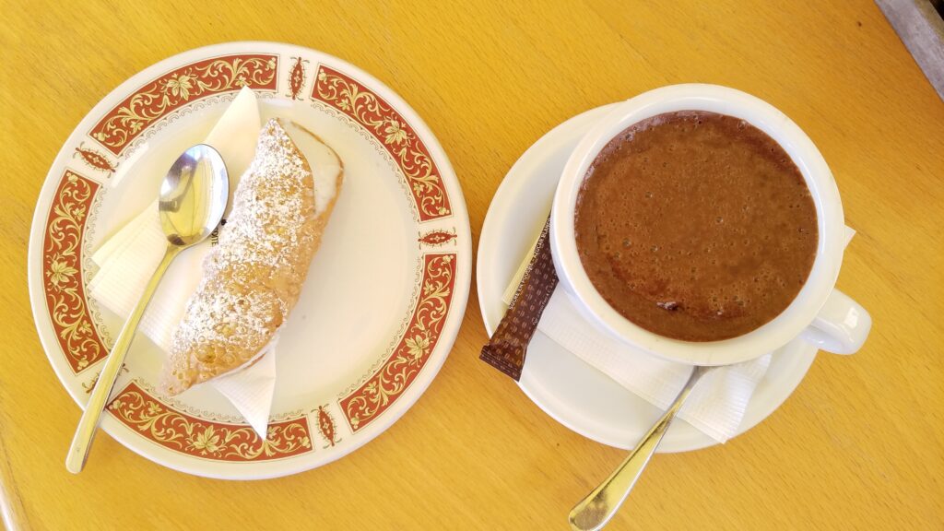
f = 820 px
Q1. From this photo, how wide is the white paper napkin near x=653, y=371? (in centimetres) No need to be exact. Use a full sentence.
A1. The breadth of the white paper napkin near x=653, y=371 is about 12 cm.

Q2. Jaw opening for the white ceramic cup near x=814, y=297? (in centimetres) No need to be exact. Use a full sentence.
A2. The breadth of the white ceramic cup near x=814, y=297 is about 10 cm.

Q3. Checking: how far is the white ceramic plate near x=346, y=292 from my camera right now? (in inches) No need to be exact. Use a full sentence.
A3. The estimated depth of the white ceramic plate near x=346, y=292 from the camera is 15 in.

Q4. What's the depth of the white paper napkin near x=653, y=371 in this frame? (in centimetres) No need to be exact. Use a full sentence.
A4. The white paper napkin near x=653, y=371 appears at a camera distance of 36 cm.

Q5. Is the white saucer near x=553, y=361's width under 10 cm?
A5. nope

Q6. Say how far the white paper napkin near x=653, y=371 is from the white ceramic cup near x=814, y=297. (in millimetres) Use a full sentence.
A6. The distance from the white paper napkin near x=653, y=371 to the white ceramic cup near x=814, y=297 is 84 mm.

